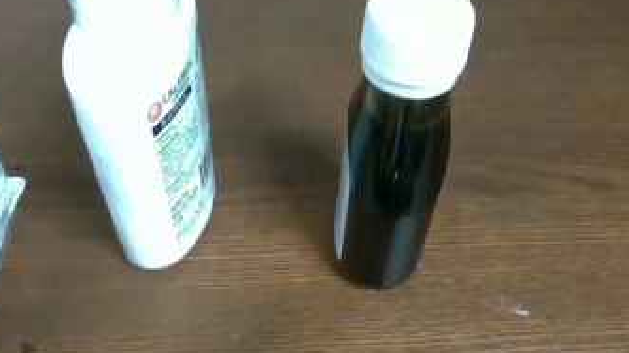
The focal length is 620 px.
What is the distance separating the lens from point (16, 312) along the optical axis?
0.22m

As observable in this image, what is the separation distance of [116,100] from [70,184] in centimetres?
10.8

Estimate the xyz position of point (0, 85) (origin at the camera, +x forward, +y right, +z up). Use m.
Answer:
(0.305, -0.153, 0.044)

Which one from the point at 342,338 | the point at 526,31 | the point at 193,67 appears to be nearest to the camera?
the point at 193,67

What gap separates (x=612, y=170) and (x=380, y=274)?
0.14 meters

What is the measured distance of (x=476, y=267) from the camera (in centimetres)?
24.6

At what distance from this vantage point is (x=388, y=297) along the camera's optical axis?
23.5 centimetres

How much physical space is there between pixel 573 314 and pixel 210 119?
181 mm

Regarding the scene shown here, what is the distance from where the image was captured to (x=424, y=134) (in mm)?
182

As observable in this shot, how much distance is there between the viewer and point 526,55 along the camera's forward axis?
339mm

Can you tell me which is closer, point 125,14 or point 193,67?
point 125,14

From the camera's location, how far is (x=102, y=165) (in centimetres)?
19.5

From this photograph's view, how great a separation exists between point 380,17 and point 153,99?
6.8cm

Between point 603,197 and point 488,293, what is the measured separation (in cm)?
8.1

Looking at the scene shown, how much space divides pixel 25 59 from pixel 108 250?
13.2 centimetres

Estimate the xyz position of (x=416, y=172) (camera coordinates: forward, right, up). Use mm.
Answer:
(190, 32, 1)

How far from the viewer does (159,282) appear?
23.5 cm

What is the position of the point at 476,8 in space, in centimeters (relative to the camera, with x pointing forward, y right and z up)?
(36.7, 9.6, 9.9)

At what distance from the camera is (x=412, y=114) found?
176 mm

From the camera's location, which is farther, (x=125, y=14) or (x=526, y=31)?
(x=526, y=31)

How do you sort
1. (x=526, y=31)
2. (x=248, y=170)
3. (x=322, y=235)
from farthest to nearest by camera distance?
(x=526, y=31) → (x=248, y=170) → (x=322, y=235)

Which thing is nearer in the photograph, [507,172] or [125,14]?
[125,14]

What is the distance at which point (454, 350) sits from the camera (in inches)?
8.70
